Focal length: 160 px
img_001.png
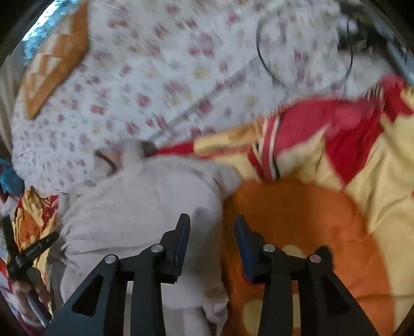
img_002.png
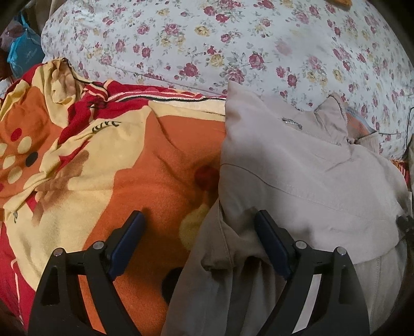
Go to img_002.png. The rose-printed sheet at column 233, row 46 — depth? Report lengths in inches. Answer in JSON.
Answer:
{"result_in": 7.7}
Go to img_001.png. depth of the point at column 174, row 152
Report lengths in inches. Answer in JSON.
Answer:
{"result_in": 11.5}
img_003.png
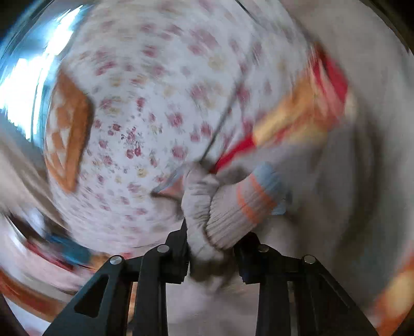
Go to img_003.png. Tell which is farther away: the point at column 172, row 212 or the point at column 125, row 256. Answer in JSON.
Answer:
{"result": "point at column 125, row 256"}
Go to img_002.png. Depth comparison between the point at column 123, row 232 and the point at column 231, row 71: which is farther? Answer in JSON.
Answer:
{"result": "point at column 231, row 71"}
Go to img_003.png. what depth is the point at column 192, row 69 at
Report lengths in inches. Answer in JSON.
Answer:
{"result_in": 8.4}
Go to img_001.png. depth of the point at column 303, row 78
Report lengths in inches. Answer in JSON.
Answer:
{"result_in": 8.8}
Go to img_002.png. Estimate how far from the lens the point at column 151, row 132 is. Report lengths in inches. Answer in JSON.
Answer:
{"result_in": 6.6}
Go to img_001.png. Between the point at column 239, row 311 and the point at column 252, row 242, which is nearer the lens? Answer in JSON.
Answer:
{"result": "point at column 252, row 242"}
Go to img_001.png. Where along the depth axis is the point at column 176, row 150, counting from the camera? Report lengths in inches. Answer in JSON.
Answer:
{"result_in": 11.5}
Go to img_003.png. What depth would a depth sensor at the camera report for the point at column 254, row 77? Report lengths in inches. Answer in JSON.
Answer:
{"result_in": 7.6}
